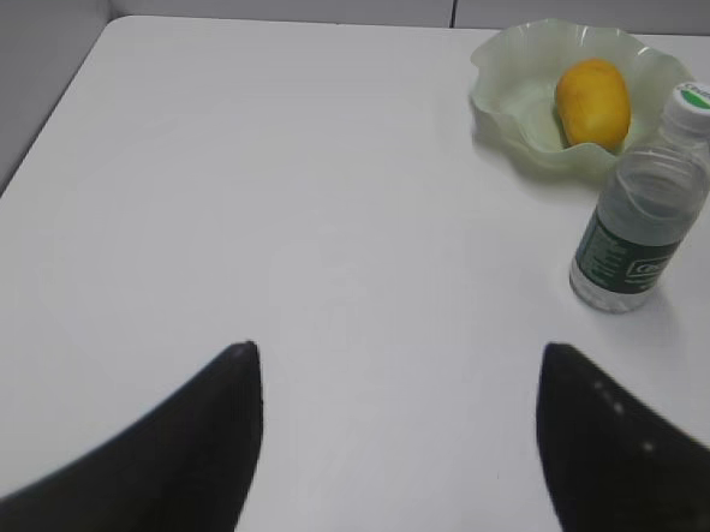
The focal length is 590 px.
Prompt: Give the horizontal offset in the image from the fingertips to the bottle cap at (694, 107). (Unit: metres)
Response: Compared with the fingertips, the bottle cap at (694, 107) sits off to the side by 0.161 m to the right.

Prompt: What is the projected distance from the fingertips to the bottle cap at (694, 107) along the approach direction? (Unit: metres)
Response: Depth-wise, along the approach, the bottle cap at (694, 107) lies in front of the fingers by 0.220 m.

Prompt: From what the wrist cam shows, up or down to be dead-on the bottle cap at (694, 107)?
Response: Seen from the hand camera, aiming at the bottle cap at (694, 107) calls for a shift up.

